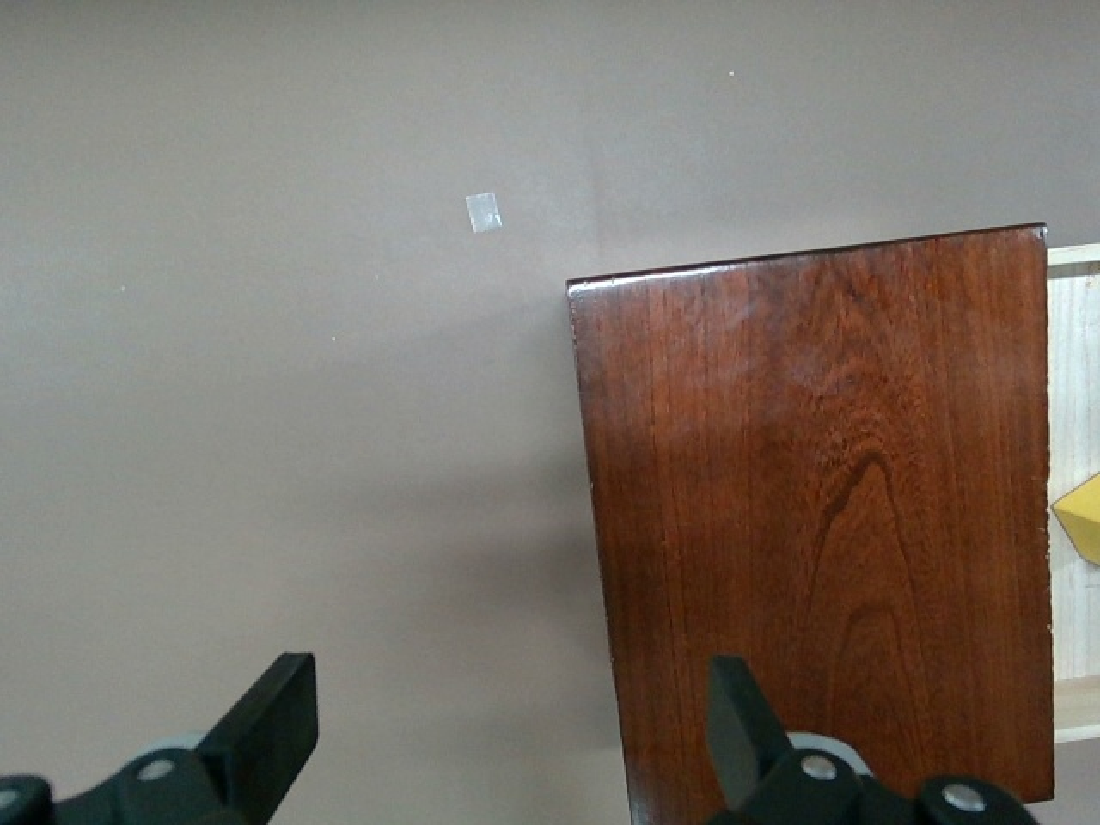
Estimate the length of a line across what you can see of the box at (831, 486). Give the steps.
Physical size ≈ 29.6 cm
Endpoints: (804, 251), (862, 753)
Size in the image = sqrt((862 - 804)^2 + (753 - 251)^2) = 505 px
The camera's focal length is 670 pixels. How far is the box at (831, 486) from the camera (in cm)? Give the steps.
Depth = focal length * physical size / size in the image = 670 * 29.6 / 505 = 39.3 cm
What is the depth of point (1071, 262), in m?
0.428
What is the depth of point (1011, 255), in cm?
35.2
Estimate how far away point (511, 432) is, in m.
0.578
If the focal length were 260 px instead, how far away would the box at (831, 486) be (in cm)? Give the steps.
Depth = focal length * physical size / size in the image = 260 * 29.6 / 505 = 15.2 cm
